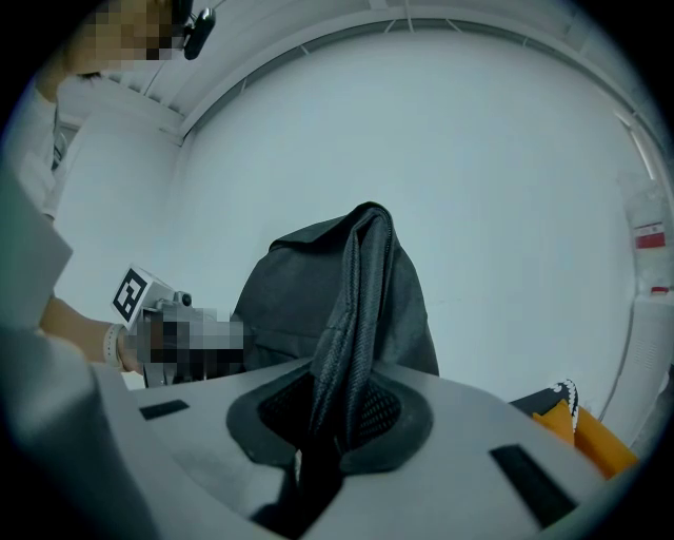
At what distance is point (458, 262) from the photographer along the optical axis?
0.346m

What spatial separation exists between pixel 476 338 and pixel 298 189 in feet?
2.323

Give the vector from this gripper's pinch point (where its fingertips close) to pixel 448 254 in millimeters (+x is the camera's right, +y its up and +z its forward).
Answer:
(289, 99, 249)

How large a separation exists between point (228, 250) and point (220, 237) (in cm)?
10.3

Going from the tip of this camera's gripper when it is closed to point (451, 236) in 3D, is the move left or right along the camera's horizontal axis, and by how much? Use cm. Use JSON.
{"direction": "right", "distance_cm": 29.9}

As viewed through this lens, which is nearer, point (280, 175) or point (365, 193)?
point (365, 193)

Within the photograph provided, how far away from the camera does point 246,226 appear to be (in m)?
0.600

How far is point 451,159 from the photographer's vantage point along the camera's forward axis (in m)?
0.342

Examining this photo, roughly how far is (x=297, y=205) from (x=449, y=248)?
47.9 cm

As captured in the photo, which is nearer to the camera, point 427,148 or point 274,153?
point 427,148

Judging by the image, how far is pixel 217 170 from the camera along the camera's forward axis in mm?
738

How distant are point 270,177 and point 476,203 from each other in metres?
0.716

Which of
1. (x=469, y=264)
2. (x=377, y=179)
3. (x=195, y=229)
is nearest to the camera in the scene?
(x=469, y=264)

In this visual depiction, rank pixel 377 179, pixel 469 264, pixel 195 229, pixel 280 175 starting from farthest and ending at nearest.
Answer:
pixel 195 229 → pixel 280 175 → pixel 377 179 → pixel 469 264

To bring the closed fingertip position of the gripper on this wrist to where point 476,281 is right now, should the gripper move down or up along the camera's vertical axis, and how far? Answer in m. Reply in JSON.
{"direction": "up", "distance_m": 0.032}

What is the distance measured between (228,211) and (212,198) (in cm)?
24.0

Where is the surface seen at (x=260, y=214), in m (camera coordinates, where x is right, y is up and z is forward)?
(-0.301, 0.229, 0.572)

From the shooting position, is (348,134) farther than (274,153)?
No

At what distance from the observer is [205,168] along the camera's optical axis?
2.666 feet

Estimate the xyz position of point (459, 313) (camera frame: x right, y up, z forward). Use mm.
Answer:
(314, -105, 342)

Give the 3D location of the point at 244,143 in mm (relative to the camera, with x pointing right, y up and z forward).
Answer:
(-500, 699, 653)

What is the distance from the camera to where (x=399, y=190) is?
1.305 ft

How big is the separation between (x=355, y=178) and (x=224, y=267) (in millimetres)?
665

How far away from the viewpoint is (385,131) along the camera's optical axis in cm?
40.6

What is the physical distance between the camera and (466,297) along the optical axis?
0.338 m

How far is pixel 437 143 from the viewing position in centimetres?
35.3

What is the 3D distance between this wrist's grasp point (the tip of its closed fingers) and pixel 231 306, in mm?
705
